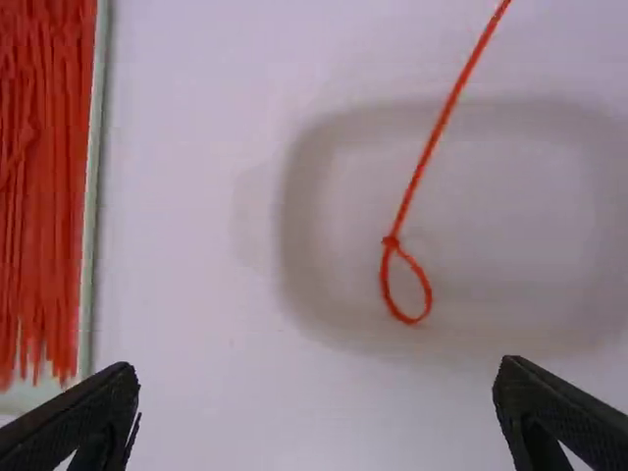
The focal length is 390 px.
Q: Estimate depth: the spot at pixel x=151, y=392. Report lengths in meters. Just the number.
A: 0.293
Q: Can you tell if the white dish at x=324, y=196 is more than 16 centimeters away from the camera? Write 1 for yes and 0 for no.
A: 1
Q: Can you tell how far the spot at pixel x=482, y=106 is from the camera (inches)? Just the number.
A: 8.8
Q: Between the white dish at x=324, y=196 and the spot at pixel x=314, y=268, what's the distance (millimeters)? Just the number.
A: 47
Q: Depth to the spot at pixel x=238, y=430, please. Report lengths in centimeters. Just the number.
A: 27.4
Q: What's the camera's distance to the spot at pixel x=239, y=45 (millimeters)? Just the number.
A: 264
